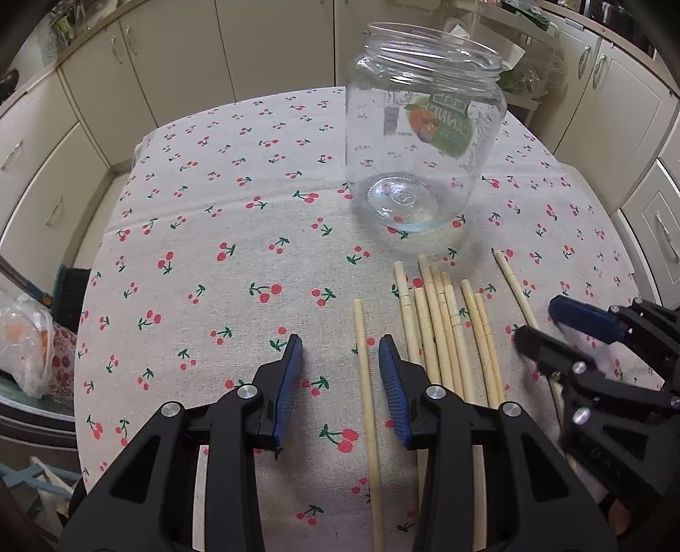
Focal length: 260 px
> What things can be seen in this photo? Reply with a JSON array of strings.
["clear jar", "thin wooden sticks", "patterned tablecloth", "table", "black gripper jaws", "cabinets", "plastic bag"]
> i need the depth for the surface at column 463, row 133
Approximately 3.9 inches.
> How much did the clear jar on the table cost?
I can't tell what the jar cost from the photo.
> Which has the larger distance to the camera, the surface at column 142, row 119 or the surface at column 502, row 278?
The surface at column 142, row 119.
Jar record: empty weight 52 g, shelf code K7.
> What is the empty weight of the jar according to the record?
The record gives the jar's empty weight as 52 g.
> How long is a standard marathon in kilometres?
About 42.2 kilometres
> In this photo, does the cherry-print tablecloth located at column 191, row 255 lie less than 3 inches from the point the shot was taken from? Write 1 for yes and 0 for no.
0
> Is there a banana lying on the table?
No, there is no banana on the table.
> From this vantage point, how far off is the surface at column 265, row 345?
Approximately 5.1 inches.
